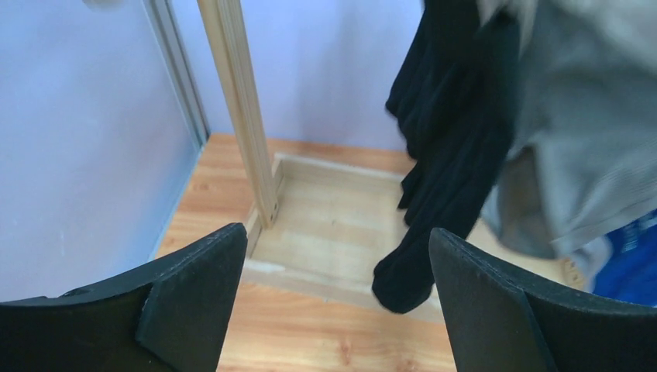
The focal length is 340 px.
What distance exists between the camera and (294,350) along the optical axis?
1.538ft

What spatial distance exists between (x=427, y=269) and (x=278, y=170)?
1.453 feet

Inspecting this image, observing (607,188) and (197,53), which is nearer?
(607,188)

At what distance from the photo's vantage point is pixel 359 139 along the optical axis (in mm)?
717

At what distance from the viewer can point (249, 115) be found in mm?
382

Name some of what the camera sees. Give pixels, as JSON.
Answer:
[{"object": "black briefs", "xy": [453, 155]}]

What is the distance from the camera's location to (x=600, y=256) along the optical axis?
0.746 ft

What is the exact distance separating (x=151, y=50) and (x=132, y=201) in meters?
0.244

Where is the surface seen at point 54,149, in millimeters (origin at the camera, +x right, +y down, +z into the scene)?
(-319, -45, 376)

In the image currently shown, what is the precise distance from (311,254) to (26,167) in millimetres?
378

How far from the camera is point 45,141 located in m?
0.363

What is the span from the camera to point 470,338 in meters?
0.101

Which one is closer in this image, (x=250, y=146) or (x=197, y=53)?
(x=250, y=146)

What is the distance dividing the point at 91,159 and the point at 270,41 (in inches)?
12.83

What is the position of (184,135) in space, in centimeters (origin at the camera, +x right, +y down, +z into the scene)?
(-30.2, -10.9, 66.7)

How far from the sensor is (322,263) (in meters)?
0.549

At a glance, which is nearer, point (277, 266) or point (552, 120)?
point (552, 120)

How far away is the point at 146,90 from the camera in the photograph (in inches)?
20.88
